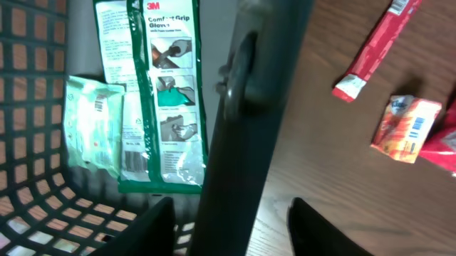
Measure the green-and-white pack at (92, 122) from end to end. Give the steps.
Physical size ≈ 12.9 cm
Edges: (90, 170), (95, 81)
Size in pixels = √((95 - 90)² + (170 - 81)²) = 89 px
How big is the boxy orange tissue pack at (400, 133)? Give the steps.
Physical size ≈ 7.3 cm
Edges: (390, 156), (418, 98)
Size in pixels = √((418 - 390)² + (156 - 98)²) = 64 px
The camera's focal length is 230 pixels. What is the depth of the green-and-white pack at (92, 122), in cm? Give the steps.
Depth = focal length × physical size / size in pixels = 230 × 12.9 / 89 = 33.3 cm
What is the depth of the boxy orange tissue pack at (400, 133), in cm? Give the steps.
Depth = focal length × physical size / size in pixels = 230 × 7.3 / 64 = 26.2 cm
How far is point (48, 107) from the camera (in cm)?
32.3
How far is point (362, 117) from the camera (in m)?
0.314
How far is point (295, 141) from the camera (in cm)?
33.2
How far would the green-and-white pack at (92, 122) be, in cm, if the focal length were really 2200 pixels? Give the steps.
Depth = focal length × physical size / size in pixels = 2200 × 12.9 / 89 = 318.9 cm
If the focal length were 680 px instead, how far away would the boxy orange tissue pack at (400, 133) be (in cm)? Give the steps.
Depth = focal length × physical size / size in pixels = 680 × 7.3 / 64 = 77.6 cm
